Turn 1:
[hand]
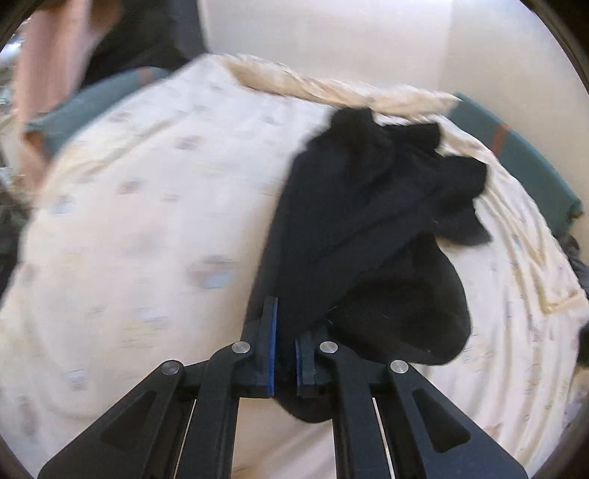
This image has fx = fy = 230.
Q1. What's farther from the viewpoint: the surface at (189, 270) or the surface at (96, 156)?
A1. surface at (96, 156)

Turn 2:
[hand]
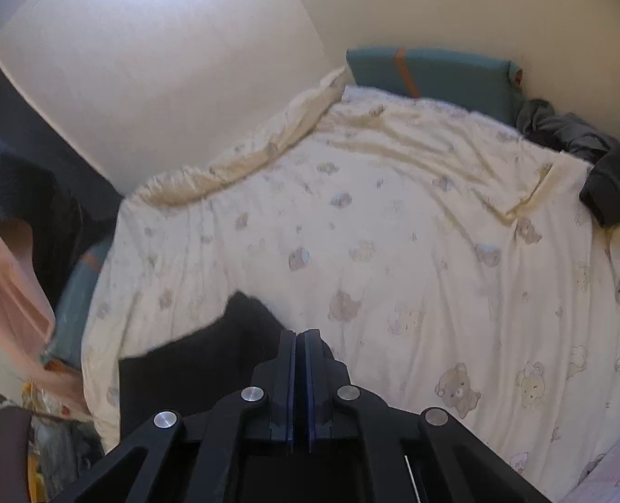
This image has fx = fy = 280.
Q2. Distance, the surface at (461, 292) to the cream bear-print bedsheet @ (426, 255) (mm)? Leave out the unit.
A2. 97

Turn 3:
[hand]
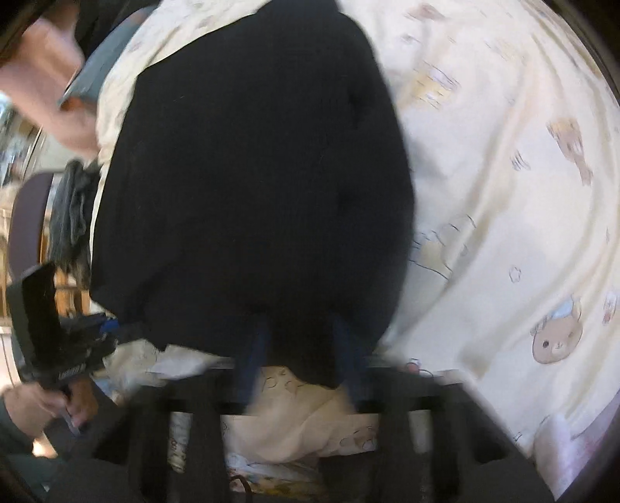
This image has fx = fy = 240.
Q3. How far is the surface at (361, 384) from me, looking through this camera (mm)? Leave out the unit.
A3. 69

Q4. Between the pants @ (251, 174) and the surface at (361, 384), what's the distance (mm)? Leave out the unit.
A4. 156

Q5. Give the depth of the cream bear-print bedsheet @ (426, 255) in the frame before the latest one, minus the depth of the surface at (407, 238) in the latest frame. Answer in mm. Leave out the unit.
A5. 326

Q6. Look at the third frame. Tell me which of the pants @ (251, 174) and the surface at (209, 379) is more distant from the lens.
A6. pants @ (251, 174)

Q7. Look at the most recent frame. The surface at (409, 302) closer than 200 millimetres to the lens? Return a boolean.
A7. true

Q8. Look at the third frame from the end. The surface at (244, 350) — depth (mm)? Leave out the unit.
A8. 78

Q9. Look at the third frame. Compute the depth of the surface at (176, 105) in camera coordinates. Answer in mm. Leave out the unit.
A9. 227

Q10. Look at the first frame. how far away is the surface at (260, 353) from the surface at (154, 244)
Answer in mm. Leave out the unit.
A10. 256

